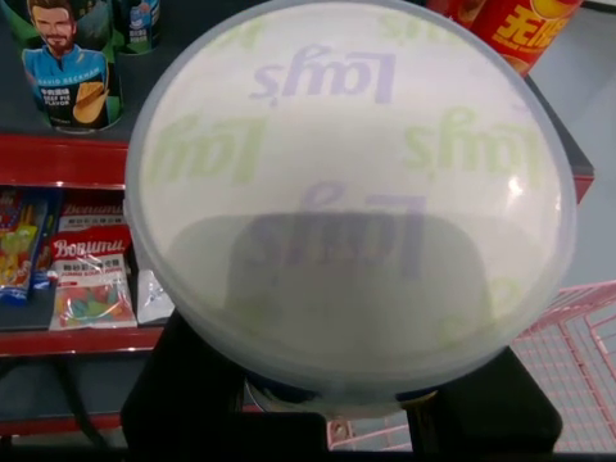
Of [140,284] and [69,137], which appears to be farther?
[140,284]

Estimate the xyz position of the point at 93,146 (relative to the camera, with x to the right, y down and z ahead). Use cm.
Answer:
(-17.0, -6.6, 32.5)

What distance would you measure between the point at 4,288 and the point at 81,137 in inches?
16.76

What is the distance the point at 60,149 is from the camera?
12.60 inches

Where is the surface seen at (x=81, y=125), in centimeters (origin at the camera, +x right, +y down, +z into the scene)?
(-17.4, -8.1, 31.6)

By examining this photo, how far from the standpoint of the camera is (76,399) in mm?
902

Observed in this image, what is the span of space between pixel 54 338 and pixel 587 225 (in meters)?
1.973

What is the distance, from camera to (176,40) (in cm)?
43.0

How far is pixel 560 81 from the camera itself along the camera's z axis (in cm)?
241.9

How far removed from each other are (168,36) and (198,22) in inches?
1.86

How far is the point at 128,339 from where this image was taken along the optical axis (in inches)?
25.92

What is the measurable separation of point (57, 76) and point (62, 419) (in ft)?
2.862

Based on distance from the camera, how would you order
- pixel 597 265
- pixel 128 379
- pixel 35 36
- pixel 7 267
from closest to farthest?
pixel 35 36 < pixel 7 267 < pixel 128 379 < pixel 597 265

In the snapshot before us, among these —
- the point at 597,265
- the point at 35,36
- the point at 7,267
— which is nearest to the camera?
the point at 35,36

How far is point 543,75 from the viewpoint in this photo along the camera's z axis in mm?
2426

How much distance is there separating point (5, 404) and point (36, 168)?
0.818m

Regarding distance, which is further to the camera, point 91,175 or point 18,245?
point 18,245

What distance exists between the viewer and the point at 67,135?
1.052 feet

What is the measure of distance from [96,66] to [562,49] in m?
3.013

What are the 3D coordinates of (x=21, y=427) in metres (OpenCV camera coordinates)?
(-0.616, 0.423, 0.872)

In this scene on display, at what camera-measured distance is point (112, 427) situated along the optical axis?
36.46 inches

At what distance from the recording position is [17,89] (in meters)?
0.339

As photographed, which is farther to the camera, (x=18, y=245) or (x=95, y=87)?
(x=18, y=245)
